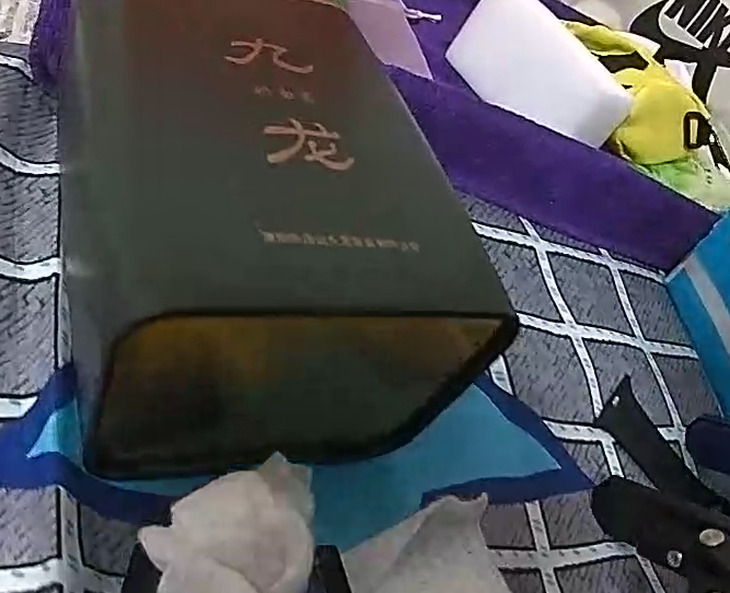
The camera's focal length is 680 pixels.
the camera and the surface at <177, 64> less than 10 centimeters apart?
no
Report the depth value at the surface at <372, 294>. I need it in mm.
112 millimeters
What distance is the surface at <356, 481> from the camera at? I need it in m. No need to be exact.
0.16 meters
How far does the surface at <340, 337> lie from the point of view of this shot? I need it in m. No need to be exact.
0.11 meters
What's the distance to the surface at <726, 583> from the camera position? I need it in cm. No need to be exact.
14 centimeters
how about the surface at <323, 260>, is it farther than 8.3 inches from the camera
no
